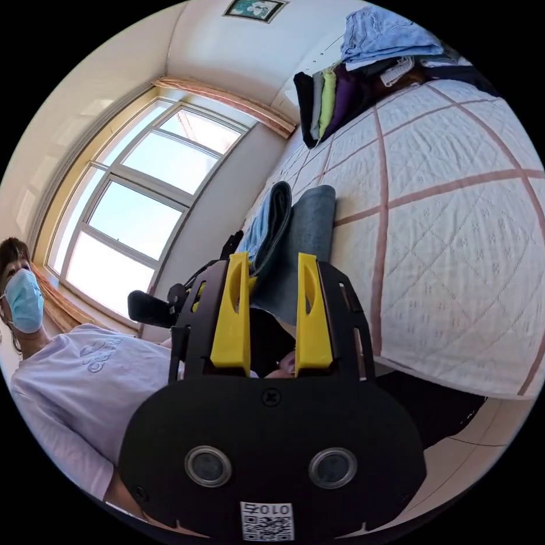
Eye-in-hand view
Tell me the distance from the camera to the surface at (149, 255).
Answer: 46.9 inches
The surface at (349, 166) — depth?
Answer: 8.9 inches
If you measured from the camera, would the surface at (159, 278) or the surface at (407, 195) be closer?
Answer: The surface at (407, 195)
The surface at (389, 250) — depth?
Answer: 4.8 inches
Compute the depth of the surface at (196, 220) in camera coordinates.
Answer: 47.6 inches
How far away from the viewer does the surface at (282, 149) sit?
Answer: 57.4 inches
